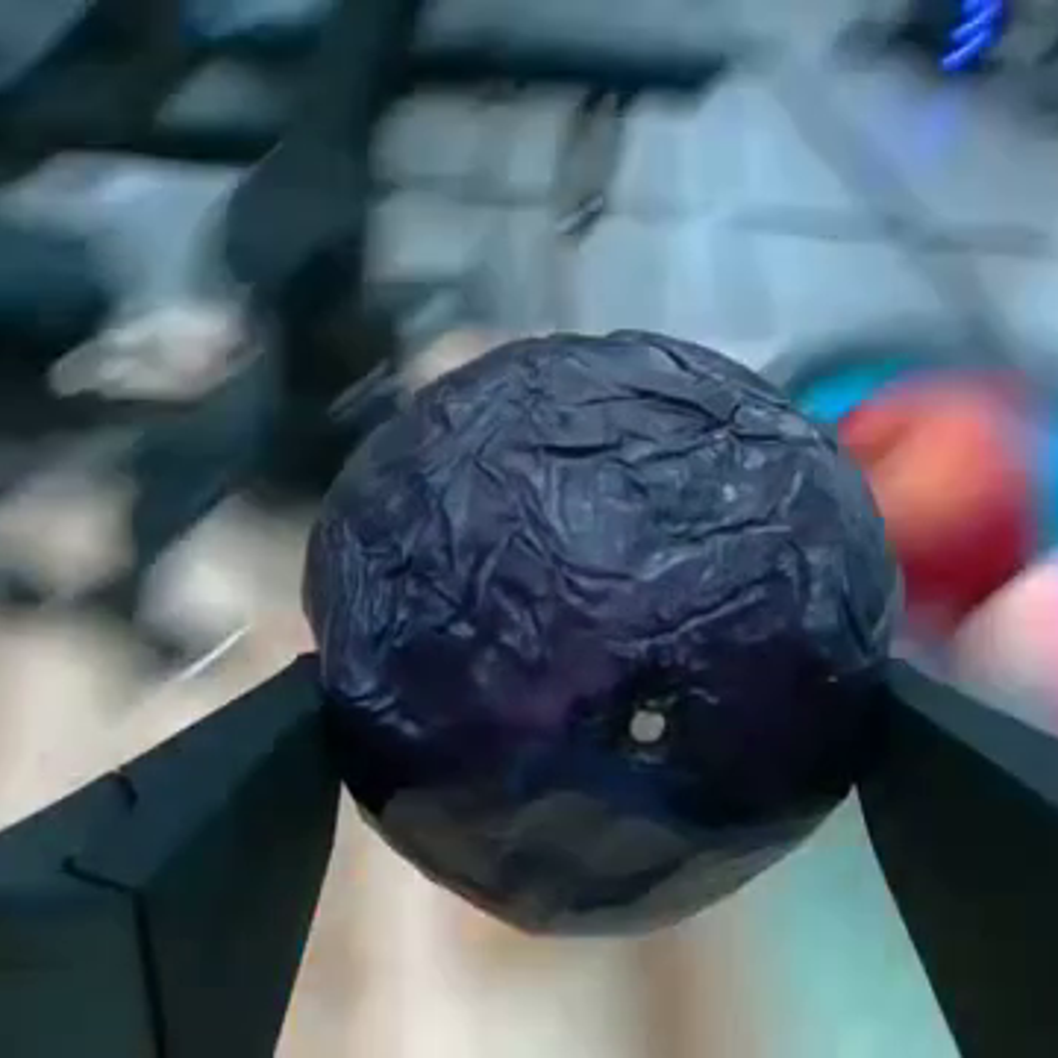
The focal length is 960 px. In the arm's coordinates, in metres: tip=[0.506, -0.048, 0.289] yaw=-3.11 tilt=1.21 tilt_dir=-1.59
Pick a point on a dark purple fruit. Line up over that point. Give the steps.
Dark purple fruit: pixel (603, 624)
Where the gripper would land: (604, 698)
Error right in the picture: about -0.006 m
Error up in the picture: about -0.013 m (as if seen from straight overhead; perspective puts the point's pixel above the landing spot)
Picture right, in the arm's axes = (cos(yaw), sin(yaw)) = (cos(-3.11), sin(-3.11)) = (-1.000, -0.032)
Picture up, in the arm's axes = (-sin(yaw), cos(yaw)) = (0.032, -1.000)
Move = error right * picture right + error up * picture up = -0.006 * (-1.000, -0.032) + (-0.013) * (0.032, -1.000) = (0.006, 0.013) m
Goal = tip + move = (0.506, -0.048) + (0.006, 0.013) = (0.512, -0.035) m
Distance to move = sqrt(0.006^2 + 0.013^2) = 0.014 m
Lined up to begin with (within 0.02 m)? 0.014 < 0.02, so yes
